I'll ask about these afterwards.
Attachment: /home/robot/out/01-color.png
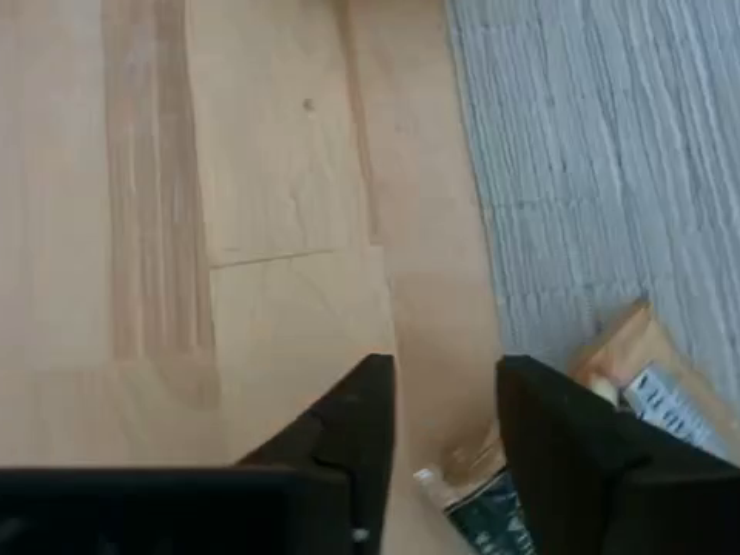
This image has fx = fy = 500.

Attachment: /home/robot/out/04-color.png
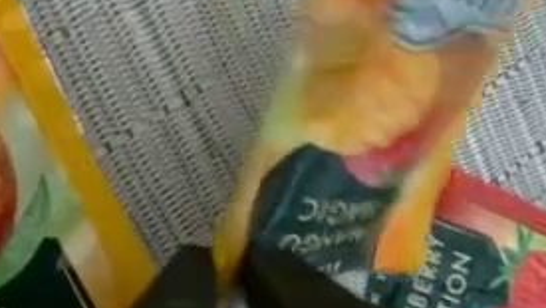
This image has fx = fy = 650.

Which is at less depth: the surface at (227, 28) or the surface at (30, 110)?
surface at (30, 110)
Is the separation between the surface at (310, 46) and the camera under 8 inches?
yes
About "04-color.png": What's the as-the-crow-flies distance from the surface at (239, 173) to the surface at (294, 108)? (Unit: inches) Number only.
0.7
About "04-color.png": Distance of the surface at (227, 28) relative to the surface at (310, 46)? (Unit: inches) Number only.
0.7
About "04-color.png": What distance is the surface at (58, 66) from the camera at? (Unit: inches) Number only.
3.9
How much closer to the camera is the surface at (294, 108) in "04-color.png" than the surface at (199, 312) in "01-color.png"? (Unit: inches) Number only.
1.2
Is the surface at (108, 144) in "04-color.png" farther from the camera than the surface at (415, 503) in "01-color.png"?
no
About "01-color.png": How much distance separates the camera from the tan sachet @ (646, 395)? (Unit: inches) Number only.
5.0
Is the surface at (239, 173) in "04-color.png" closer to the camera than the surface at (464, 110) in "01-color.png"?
yes
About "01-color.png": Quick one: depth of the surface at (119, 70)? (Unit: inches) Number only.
5.8
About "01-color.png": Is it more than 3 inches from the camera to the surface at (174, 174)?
yes
